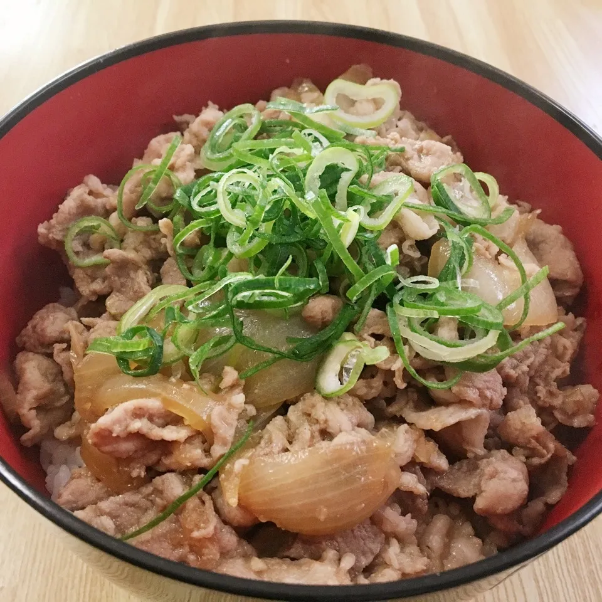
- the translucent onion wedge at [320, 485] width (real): 1.8 cm
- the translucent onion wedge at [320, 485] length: 3.4 cm
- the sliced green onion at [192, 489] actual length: 3.7 cm
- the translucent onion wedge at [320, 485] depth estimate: 18.5 cm
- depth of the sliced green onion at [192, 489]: 19.0 cm
